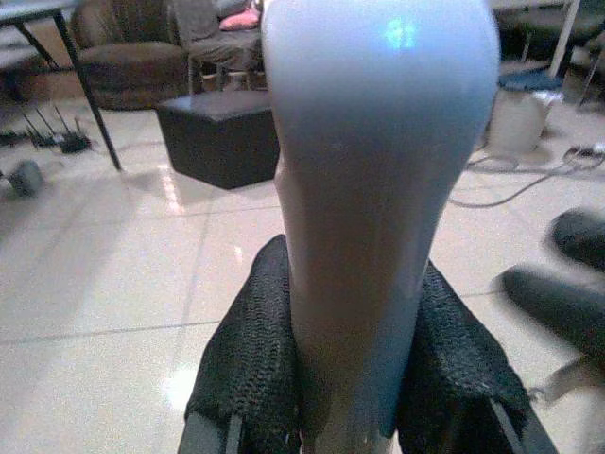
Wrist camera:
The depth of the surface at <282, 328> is 0.061 m.
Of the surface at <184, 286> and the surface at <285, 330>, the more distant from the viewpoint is the surface at <184, 286>.
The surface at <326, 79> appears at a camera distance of 0.058 m.
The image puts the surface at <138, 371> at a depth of 0.887 m.
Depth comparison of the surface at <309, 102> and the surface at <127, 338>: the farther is the surface at <127, 338>.
